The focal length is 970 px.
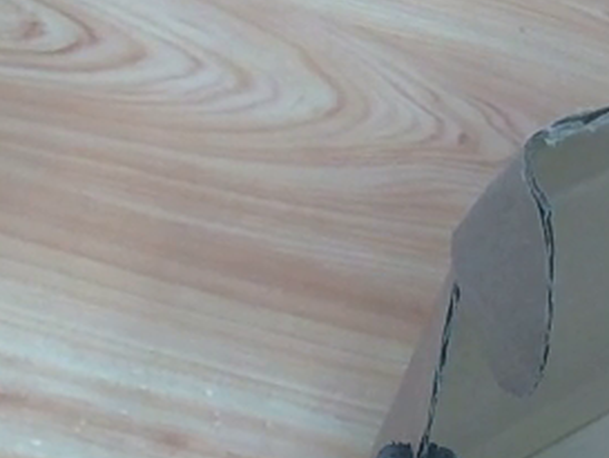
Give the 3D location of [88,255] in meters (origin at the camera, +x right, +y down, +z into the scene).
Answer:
(-0.067, 0.009, 0.315)

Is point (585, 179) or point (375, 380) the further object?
point (375, 380)

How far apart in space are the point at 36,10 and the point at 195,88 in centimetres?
5.9

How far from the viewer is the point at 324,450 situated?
0.972 feet

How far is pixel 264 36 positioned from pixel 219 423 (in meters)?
0.14

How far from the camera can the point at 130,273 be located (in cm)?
31.4

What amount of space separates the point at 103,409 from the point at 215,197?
0.253 feet

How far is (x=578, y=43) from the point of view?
35.5 cm

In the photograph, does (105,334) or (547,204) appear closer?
(547,204)

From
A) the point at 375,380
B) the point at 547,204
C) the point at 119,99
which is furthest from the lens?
the point at 119,99

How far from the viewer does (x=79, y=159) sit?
1.073 ft

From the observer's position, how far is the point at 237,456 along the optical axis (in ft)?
0.96

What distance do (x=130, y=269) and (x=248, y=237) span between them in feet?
0.13

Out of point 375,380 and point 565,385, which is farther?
point 375,380

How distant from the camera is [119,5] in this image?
0.35 metres

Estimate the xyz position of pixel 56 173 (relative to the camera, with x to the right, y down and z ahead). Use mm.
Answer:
(-78, -17, 325)

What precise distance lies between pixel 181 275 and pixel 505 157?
0.387ft

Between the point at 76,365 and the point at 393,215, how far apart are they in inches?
4.41

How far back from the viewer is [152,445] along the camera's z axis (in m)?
0.29

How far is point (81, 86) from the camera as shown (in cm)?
33.7

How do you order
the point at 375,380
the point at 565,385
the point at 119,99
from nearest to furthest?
the point at 565,385
the point at 375,380
the point at 119,99

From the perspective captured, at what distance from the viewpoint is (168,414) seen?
298 mm

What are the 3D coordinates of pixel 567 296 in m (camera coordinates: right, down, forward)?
(0.049, 0.012, 0.175)
